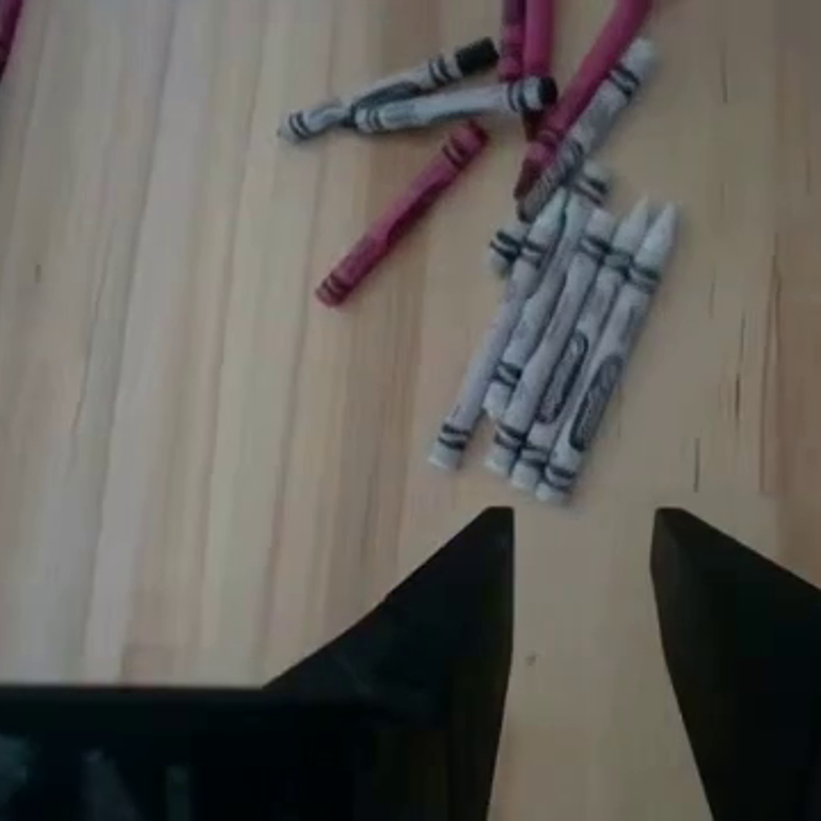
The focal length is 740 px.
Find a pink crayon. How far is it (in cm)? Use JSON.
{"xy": [616, 35], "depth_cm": 22.6}
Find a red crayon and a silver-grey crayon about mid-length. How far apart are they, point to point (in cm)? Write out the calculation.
Red crayon: pixel (464, 144), depth ≈ 24.2 cm
Silver-grey crayon about mid-length: pixel (450, 445), depth ≈ 22.3 cm
Difference in the image plane ≈ 9.8 cm
Depth difference = 24.2 − 22.3 = 1.9 cm
Straight-line distance = √(difference in the image plane² + depth difference²) = √(9.8² + 1.9²) = 10.0 cm
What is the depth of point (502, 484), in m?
0.221
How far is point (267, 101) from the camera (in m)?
0.294
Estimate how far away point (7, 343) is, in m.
0.336
